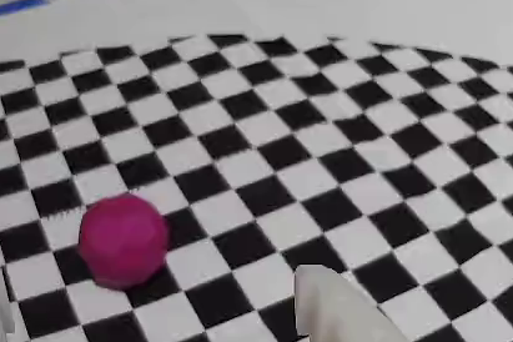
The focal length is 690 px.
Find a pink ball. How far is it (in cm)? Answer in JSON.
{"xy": [121, 232], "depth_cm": 23.5}
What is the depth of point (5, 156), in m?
0.310
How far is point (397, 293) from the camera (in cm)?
24.7
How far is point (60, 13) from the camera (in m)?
0.413
